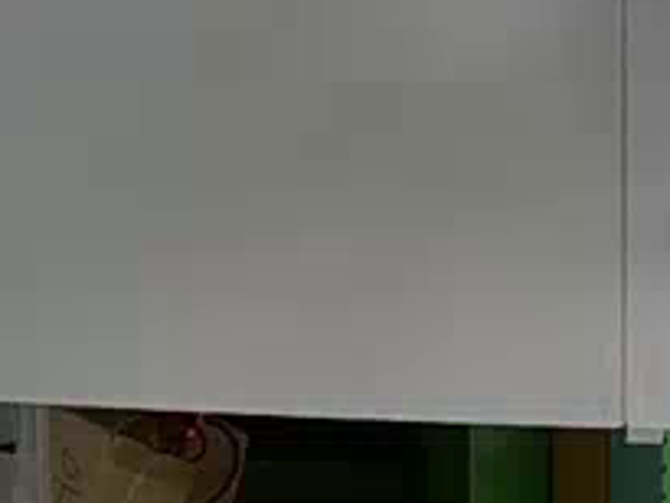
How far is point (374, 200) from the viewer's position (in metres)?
0.418

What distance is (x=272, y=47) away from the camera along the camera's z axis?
0.416 metres

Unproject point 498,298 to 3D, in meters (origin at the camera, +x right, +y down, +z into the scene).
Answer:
(0.092, 0.027, 0.418)

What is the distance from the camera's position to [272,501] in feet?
4.399

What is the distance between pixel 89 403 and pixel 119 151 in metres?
0.158

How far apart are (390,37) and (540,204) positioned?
12.9cm

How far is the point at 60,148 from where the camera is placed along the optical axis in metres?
0.426

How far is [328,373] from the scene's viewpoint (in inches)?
16.73

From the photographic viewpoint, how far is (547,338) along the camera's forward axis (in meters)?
0.418

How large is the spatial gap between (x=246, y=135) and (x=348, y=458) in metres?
1.031

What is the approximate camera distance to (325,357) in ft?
1.392

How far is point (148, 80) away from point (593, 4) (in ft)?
0.858

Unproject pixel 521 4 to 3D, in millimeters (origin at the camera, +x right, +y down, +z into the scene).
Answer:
(105, -141, 408)

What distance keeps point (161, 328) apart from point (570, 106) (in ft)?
0.893

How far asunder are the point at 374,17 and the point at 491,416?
0.242 metres

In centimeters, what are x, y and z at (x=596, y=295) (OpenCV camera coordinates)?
(14.6, 2.4, 41.6)

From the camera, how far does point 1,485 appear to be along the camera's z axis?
746mm

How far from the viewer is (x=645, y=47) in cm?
40.6
